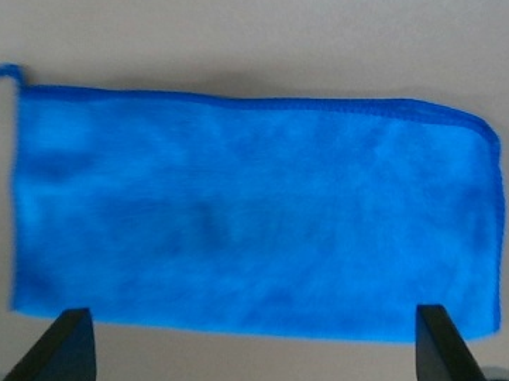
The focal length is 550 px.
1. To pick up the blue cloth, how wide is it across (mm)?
around 144 millimetres
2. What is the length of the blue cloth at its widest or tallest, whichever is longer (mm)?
around 290 millimetres
